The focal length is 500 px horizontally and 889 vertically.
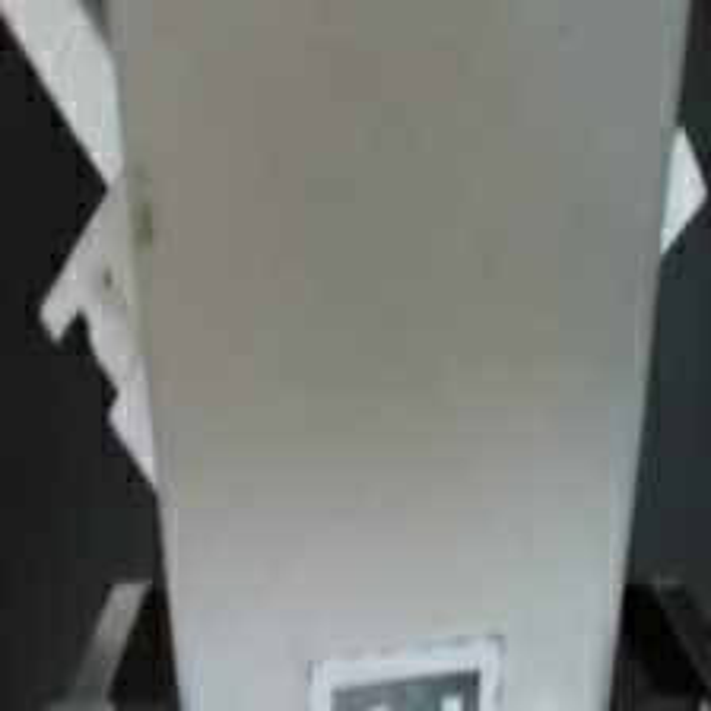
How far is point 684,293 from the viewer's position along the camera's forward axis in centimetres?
24.4

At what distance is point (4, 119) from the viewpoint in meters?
0.20

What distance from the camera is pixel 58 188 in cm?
21.3

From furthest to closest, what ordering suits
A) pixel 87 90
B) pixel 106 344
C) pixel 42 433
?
pixel 42 433 > pixel 87 90 > pixel 106 344

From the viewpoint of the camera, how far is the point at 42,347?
0.23m

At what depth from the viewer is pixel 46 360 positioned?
228 millimetres

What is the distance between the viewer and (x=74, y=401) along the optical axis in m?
0.23

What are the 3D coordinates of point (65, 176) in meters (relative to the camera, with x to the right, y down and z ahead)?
(-0.125, -0.041, 0.212)

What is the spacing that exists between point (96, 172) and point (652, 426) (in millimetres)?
273

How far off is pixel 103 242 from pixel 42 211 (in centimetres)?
15.8

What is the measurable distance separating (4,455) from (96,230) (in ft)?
0.65

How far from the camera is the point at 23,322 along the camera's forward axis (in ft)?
0.73

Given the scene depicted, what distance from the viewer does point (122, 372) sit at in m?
0.09

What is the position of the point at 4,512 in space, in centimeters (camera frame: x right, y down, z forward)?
(-17.3, 4.5, 24.4)

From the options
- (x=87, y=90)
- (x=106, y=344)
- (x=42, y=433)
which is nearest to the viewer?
(x=106, y=344)

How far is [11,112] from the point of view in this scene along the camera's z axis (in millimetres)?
205

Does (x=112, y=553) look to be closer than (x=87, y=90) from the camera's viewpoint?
No

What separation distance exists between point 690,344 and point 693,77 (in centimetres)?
7.4

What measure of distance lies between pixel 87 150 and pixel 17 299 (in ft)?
0.18

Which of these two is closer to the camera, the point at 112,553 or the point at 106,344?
the point at 106,344

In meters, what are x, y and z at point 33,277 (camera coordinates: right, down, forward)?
(-0.143, -0.018, 0.220)
